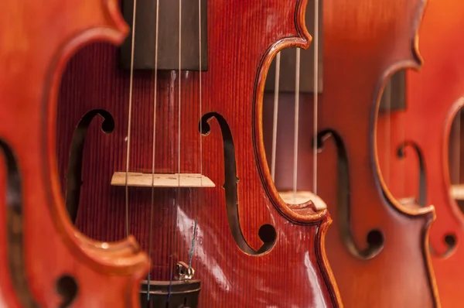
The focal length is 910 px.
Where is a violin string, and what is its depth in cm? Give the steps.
Location: (296, 122)
Edges: (295, 203), (298, 48)
Size in the image = √((298 − 295)² + (203 − 48)²) = 155 px
True size ≈ 8.4 cm
Depth = focal length × true size ÷ size in the image = 910 × 8.4 ÷ 155 = 49.3 cm
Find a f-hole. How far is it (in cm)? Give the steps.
Location: (231, 189)
Edges: (209, 112), (257, 253)
Size in the image = √((257 − 209)² + (253 − 112)²) = 149 px
True size ≈ 6.5 cm
Depth = focal length × true size ÷ size in the image = 910 × 6.5 ÷ 149 = 39.7 cm
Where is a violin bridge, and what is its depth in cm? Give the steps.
Location: (162, 179)
Edges: (111, 179), (213, 183)
Size in the image = √((213 − 111)² + (183 − 179)²) = 102 px
True size ≈ 4.3 cm
Depth = focal length × true size ÷ size in the image = 910 × 4.3 ÷ 102 = 38.4 cm
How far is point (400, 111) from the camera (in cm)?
52.5
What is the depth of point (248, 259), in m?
0.39
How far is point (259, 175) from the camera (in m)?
0.40
